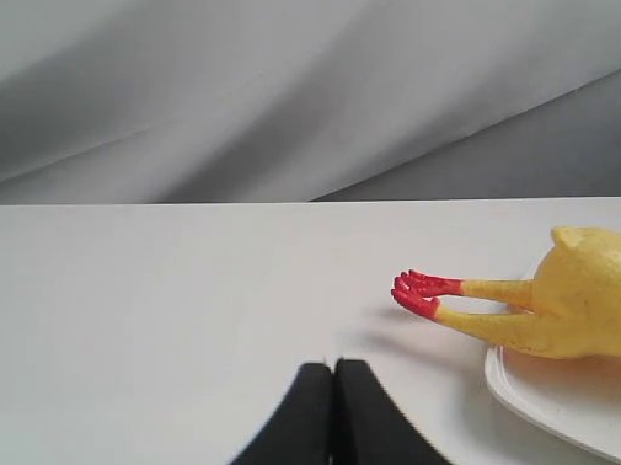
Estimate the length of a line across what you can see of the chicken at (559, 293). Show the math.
True span ~ 8.1 cm
Edge pixels: (554, 358), (565, 227)
Span in pixels = sqrt((565 - 554)**2 + (358 - 227)**2) = 131 px
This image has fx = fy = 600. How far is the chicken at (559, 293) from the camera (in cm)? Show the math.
Depth = focal length * true span / span in pixels = 600 * 8.1 / 131 = 37.1 cm
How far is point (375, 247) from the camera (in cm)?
57.3
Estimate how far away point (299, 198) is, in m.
0.88
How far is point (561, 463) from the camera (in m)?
0.34
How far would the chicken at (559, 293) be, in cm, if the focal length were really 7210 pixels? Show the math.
Depth = focal length * true span / span in pixels = 7210 * 8.1 / 131 = 445.8 cm
